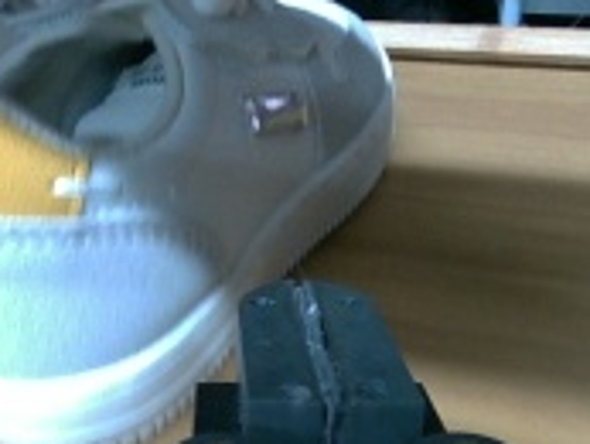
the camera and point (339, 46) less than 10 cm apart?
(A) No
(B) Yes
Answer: A
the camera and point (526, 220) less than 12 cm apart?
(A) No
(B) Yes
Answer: A
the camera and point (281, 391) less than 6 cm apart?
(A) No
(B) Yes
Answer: A
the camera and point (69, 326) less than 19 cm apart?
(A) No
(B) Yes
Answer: B
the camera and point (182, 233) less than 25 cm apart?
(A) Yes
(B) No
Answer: A
